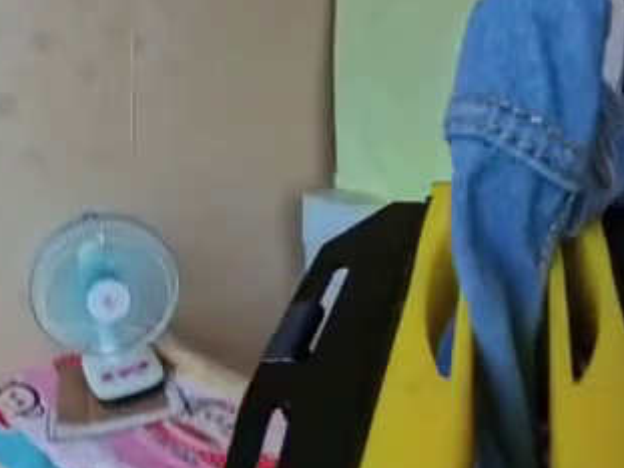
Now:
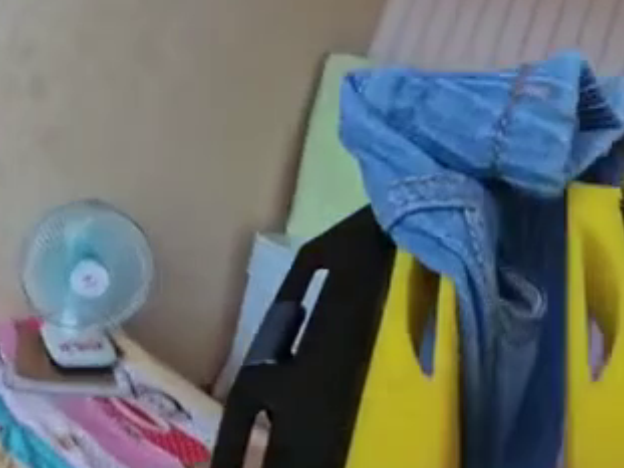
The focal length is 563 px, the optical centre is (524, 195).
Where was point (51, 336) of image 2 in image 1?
[92, 369]
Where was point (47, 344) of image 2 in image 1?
[88, 379]
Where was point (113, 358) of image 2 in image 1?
[161, 375]
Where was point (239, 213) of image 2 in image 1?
[279, 179]
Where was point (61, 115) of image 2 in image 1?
[41, 122]
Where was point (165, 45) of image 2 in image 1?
[142, 14]
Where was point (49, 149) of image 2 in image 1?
[37, 163]
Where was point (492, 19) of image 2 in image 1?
out of view
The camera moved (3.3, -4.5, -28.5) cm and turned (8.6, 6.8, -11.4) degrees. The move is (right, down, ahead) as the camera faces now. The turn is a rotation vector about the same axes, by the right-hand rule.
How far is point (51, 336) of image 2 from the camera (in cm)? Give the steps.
Match in image 1: (92, 369)
Lens distortion: too large to triangulate
Estimated depth ≈ 118.5 cm
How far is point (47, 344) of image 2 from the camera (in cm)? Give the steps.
Match in image 1: (88, 379)
Lens distortion: too large to triangulate
Estimated depth ≈ 115.5 cm
